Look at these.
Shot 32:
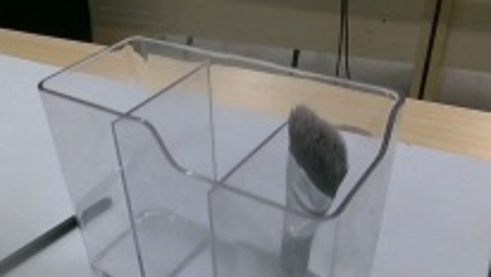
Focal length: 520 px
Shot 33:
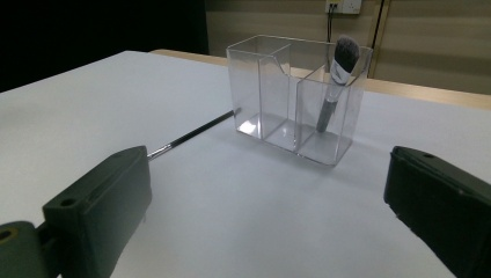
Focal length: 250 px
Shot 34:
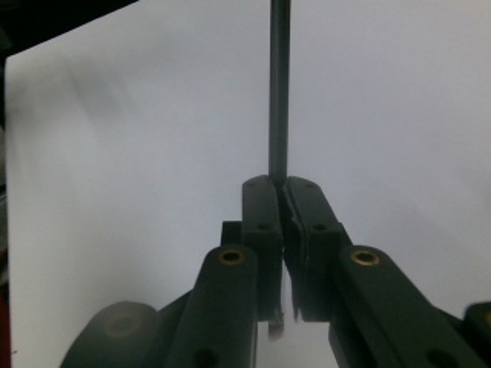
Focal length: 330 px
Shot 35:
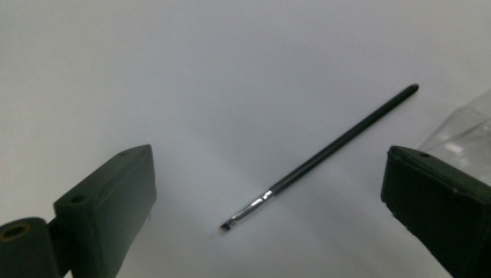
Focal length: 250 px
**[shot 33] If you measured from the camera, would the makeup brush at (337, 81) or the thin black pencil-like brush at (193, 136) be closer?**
the makeup brush

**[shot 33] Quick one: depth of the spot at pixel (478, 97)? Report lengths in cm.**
About 37.9 centimeters from the camera.

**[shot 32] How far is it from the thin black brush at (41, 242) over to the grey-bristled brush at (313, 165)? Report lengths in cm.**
They're about 18.9 centimeters apart.

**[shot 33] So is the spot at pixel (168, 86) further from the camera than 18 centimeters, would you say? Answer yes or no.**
Yes

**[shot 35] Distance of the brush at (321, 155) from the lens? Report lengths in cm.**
Roughly 15.0 centimeters from the viewpoint.

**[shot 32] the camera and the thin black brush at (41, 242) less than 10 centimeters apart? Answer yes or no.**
No

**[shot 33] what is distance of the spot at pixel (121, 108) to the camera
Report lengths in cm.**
About 38.6 centimeters from the camera.

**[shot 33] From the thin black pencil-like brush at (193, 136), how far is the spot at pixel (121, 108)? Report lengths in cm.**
Roughly 15.5 centimeters.

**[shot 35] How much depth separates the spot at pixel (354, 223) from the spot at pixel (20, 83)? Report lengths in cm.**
5.6 centimeters.

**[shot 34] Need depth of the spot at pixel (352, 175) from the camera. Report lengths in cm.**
The camera is 22.4 centimeters from the spot at pixel (352, 175).

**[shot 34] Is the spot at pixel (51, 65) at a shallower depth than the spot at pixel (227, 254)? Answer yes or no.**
No

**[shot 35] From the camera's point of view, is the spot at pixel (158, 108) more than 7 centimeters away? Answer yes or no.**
Yes

